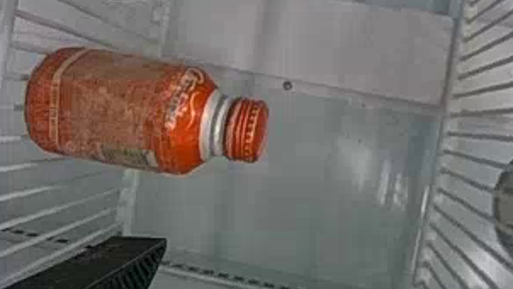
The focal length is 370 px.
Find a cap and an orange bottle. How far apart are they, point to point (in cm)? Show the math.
Cap: at (245, 131), depth ≈ 20.2 cm
Orange bottle: at (135, 111), depth ≈ 19.0 cm
Difference in the image plane ≈ 5.6 cm
Depth difference = 20.2 - 19.0 = 1.2 cm
Total distance = √(difference in the image plane² + depth difference²) = √(5.6² + 1.2²) = 5.7 cm
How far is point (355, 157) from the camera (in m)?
0.359
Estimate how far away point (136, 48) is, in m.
0.344
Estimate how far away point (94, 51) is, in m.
0.213
